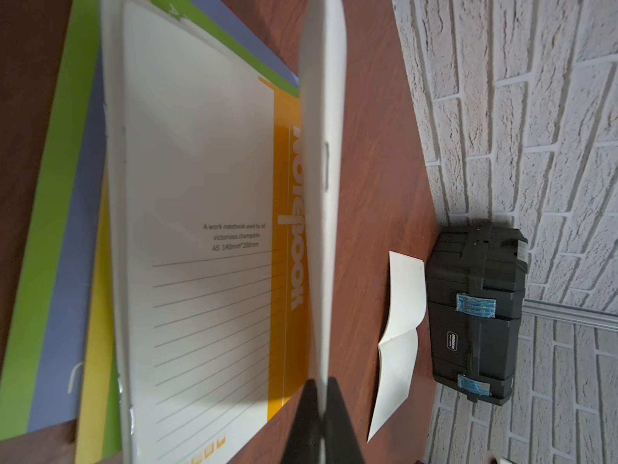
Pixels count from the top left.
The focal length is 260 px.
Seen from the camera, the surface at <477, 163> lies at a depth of 51.9 cm.
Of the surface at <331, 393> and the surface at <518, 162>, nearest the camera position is the surface at <331, 393>.
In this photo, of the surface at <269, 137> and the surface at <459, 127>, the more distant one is the surface at <459, 127>.
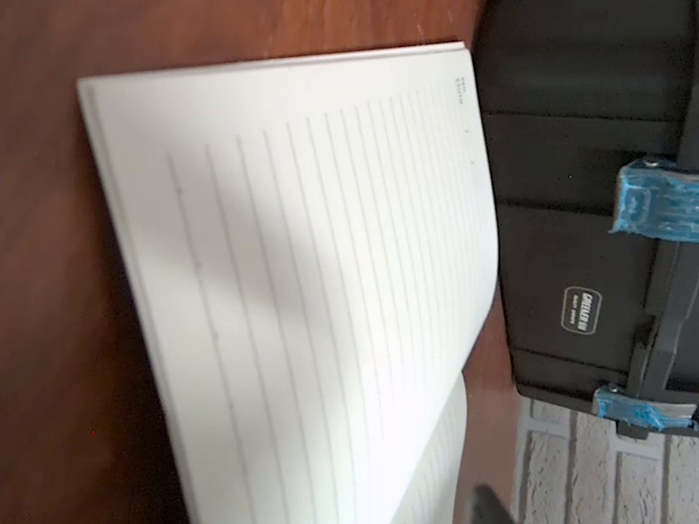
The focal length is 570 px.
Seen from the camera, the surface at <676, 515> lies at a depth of 62.5 cm.
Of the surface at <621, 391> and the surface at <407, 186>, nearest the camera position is the surface at <407, 186>.
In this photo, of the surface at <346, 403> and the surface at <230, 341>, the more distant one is the surface at <346, 403>.
